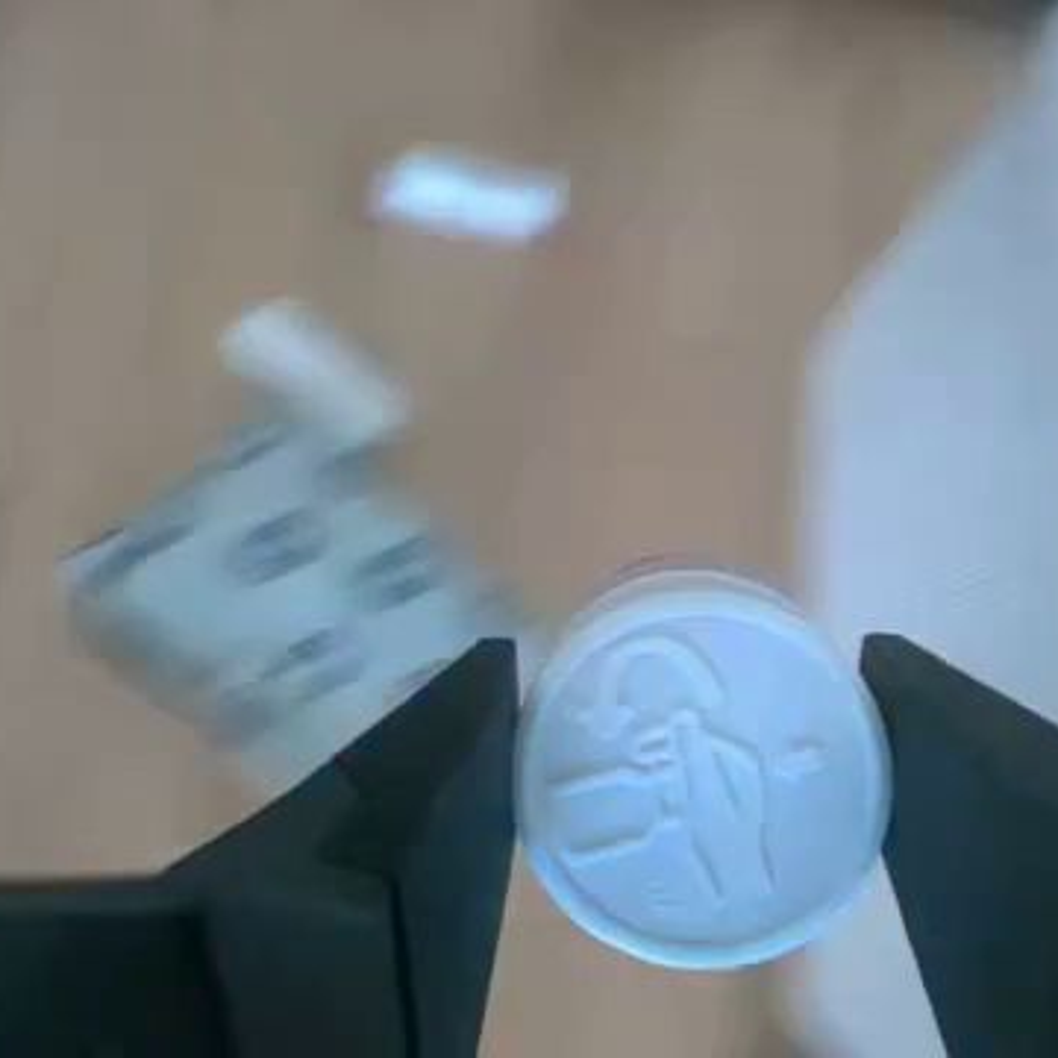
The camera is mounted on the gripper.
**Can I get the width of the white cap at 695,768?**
It measures about 3.4 cm.

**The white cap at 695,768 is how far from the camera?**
Looks like 8.9 cm.

